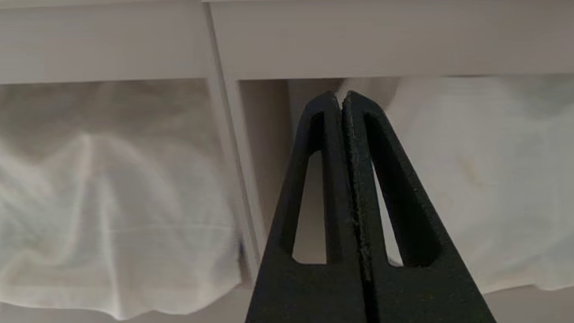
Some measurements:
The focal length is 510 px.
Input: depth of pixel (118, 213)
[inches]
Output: The camera sees pixel (118, 213) at a depth of 31.1 in.
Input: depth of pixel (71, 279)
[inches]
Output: The camera sees pixel (71, 279) at a depth of 32.8 in.
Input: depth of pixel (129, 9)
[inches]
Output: The camera sees pixel (129, 9) at a depth of 19.0 in.
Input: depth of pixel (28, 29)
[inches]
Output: The camera sees pixel (28, 29) at a depth of 19.9 in.
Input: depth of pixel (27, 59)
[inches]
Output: The camera sees pixel (27, 59) at a depth of 20.9 in.
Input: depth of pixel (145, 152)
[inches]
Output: The camera sees pixel (145, 152) at a depth of 30.3 in.
